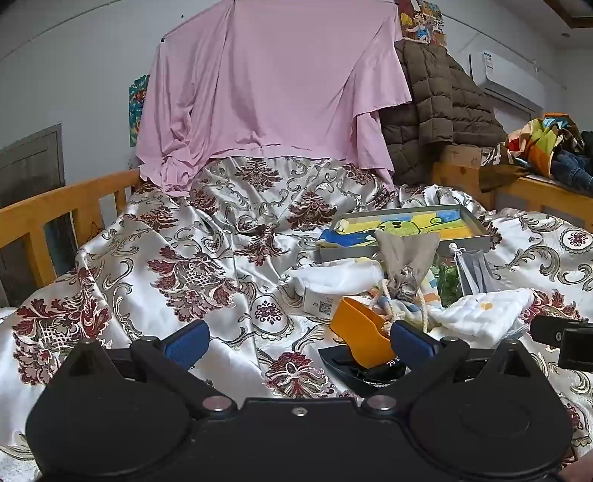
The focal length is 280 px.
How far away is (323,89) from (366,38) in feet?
1.359

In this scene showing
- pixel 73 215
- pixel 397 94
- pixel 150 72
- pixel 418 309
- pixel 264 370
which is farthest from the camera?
pixel 150 72

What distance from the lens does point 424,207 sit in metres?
0.701

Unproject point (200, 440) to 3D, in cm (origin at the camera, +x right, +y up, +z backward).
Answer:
(-2.0, -4.0, -4.4)

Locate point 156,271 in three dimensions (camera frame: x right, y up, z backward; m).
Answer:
(-0.205, -0.043, -0.374)

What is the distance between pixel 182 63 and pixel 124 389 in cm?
147.6

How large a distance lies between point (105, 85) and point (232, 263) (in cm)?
139.1

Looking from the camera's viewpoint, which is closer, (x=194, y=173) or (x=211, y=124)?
(x=194, y=173)

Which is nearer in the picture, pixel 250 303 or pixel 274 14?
pixel 250 303

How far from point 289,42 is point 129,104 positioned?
2.832ft

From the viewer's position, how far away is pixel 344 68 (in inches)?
47.46

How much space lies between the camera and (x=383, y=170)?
3.344ft

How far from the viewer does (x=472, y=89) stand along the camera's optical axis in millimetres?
932

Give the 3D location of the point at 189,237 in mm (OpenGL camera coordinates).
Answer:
(-217, 8, -542)

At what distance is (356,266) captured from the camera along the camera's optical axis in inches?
15.00

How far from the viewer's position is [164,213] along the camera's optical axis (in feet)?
2.195

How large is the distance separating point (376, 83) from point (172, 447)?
123.2 cm

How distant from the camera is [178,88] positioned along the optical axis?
3.678ft

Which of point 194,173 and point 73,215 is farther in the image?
point 194,173

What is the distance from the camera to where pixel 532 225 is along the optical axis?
1.416 ft

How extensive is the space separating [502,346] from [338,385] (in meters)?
0.212

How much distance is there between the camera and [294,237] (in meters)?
0.720

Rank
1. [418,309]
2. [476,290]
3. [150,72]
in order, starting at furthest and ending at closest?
[150,72] → [476,290] → [418,309]
